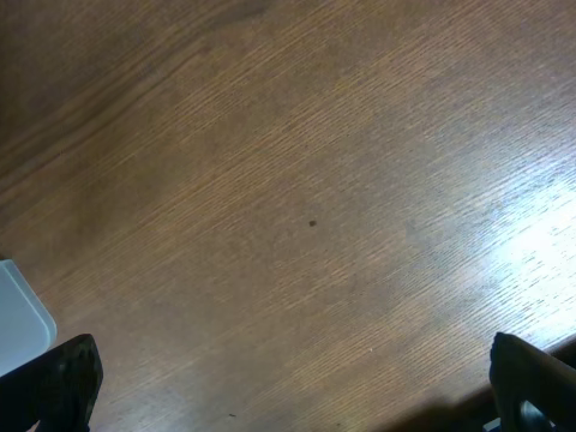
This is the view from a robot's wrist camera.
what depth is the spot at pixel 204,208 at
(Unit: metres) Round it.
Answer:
approximately 0.28 metres
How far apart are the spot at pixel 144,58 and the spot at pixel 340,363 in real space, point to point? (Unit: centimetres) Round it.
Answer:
approximately 26 centimetres
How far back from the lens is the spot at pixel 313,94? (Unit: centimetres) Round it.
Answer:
approximately 26 centimetres
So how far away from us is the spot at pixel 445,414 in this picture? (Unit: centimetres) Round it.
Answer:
approximately 29 centimetres
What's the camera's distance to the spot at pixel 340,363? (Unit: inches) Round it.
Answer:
approximately 11 inches
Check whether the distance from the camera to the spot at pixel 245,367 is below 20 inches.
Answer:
yes
